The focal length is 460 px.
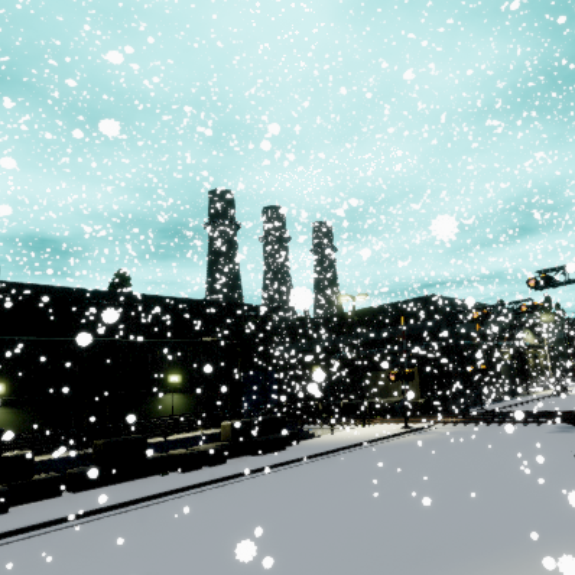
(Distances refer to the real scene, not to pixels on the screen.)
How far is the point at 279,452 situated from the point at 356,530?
14.0 metres

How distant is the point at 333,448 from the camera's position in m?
24.5

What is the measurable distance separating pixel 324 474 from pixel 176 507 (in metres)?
6.01

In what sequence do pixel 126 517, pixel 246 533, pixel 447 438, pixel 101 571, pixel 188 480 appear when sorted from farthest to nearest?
1. pixel 447 438
2. pixel 188 480
3. pixel 126 517
4. pixel 246 533
5. pixel 101 571

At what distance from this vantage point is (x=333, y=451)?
960 inches

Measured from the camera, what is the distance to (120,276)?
61.2m

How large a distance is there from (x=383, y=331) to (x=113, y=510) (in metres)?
34.1

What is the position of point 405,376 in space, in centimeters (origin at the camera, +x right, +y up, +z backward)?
(822, -614, -3077)

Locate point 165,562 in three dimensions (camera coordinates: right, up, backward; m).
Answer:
(-2.68, -6.32, -11.10)

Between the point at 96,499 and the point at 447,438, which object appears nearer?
the point at 96,499

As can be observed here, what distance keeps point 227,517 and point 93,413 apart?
1143 centimetres

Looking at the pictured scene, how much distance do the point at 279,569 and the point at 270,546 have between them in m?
1.54

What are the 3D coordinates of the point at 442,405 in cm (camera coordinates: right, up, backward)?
(1445, -1089, -4085)

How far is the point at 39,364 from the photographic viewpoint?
22.3 meters

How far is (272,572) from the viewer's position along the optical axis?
9635mm

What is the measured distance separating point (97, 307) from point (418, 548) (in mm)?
27748

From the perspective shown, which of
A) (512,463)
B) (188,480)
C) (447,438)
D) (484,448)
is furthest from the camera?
(447,438)

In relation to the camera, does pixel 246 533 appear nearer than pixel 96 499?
Yes

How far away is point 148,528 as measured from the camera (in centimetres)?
1425

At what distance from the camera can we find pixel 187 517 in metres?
14.9

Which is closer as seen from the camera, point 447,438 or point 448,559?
point 448,559

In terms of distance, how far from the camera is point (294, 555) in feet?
34.3

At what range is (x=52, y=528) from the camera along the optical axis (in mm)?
15273
